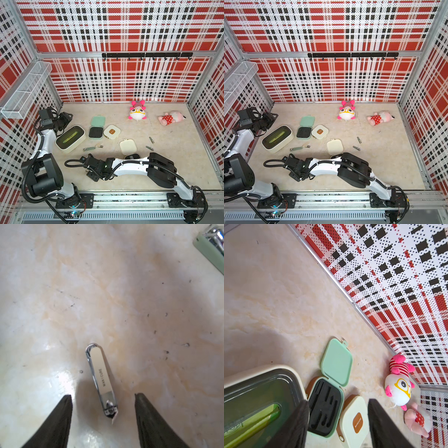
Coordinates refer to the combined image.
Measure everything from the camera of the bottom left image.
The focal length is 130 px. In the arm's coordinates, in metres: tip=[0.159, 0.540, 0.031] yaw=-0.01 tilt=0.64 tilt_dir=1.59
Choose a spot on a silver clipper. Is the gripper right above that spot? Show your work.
Silver clipper: at (101, 379)
Spot straight below the gripper: (102, 400)
Error right in the image ≈ -0.001 m
Error up in the image ≈ 0.017 m
Image right, in the arm's axes = (cos(yaw), sin(yaw)) = (cos(-0.01), sin(-0.01)) = (1.000, -0.010)
Image up, in the arm's axes = (-sin(yaw), cos(yaw)) = (0.010, 1.000)
Move = error right × image right + error up × image up = -0.001 × (1.000, -0.010) + 0.017 × (0.010, 1.000) = (-0.001, 0.017) m
Target = tip + move = (0.159, 0.540) + (-0.001, 0.017) = (0.158, 0.557) m
Length of the move = √((-0.001)² + 0.017²) = 0.017 m
Lined up (within 0.02 m)? 0.017 < 0.02, so yes
